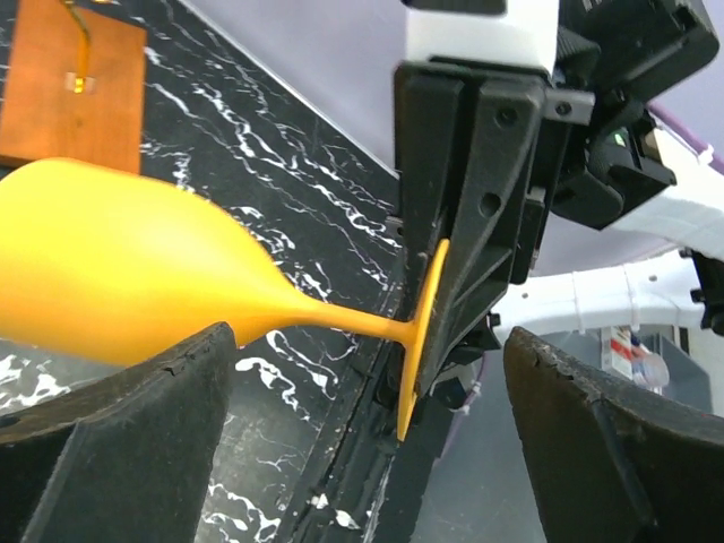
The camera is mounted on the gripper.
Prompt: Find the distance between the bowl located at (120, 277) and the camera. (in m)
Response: 0.170

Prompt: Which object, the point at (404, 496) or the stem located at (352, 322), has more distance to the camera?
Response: point at (404, 496)

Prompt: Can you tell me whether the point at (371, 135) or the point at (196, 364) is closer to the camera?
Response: point at (196, 364)

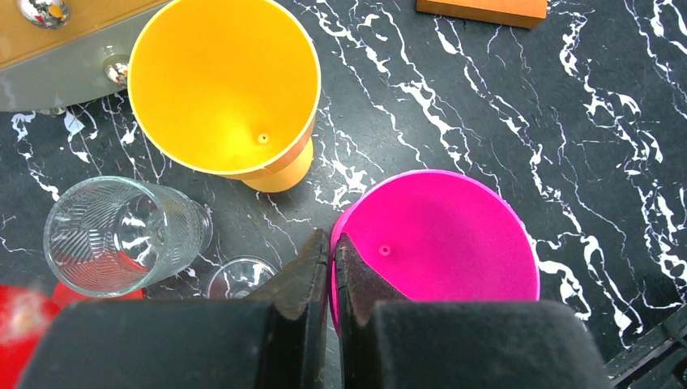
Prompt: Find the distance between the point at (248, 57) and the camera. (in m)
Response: 0.193

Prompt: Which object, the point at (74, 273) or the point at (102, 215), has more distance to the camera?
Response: point at (102, 215)

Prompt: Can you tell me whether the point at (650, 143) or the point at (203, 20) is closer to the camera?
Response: point at (203, 20)

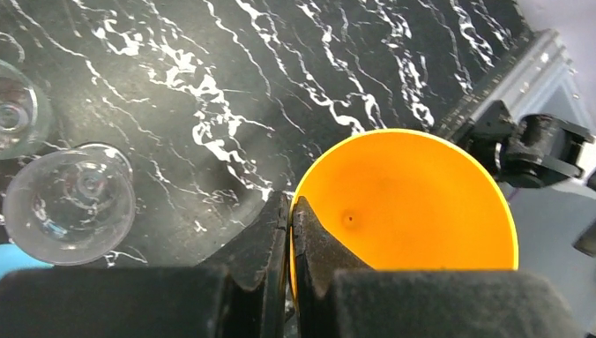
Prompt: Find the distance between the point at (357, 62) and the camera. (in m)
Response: 0.487

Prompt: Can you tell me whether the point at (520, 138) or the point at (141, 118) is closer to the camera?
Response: point at (141, 118)

